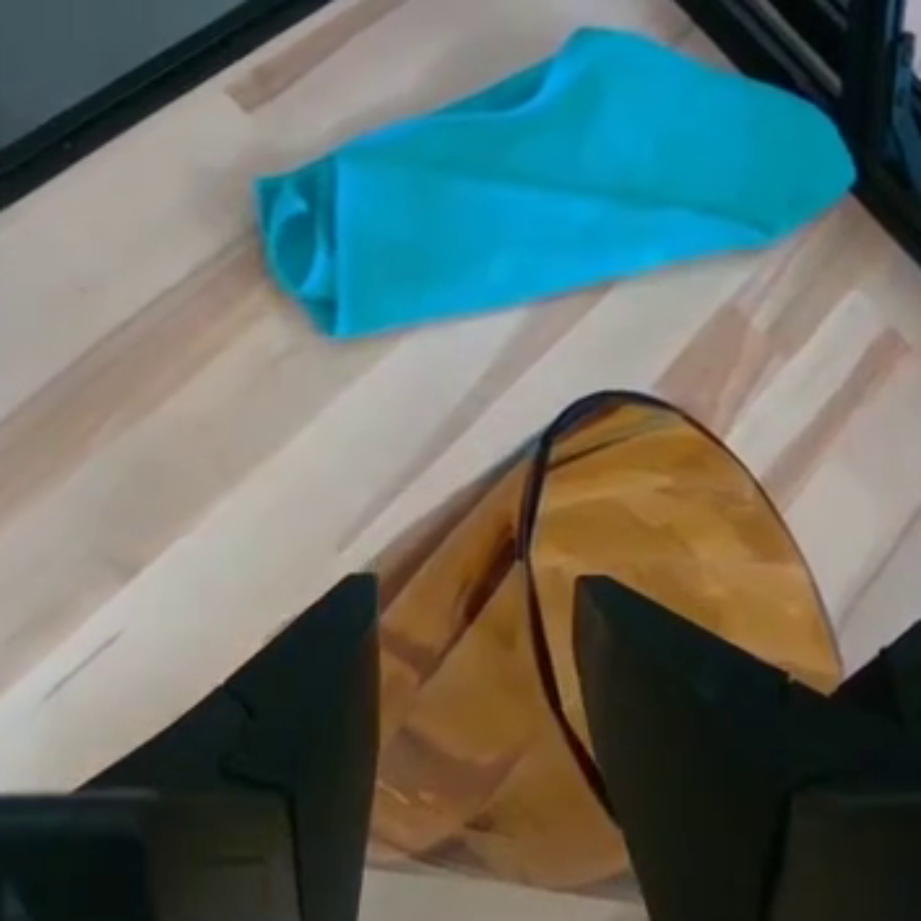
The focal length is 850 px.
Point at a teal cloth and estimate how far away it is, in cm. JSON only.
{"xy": [625, 165], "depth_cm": 39.7}
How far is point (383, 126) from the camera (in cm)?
38.7
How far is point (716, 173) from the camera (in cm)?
41.3
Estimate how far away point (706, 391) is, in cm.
40.3
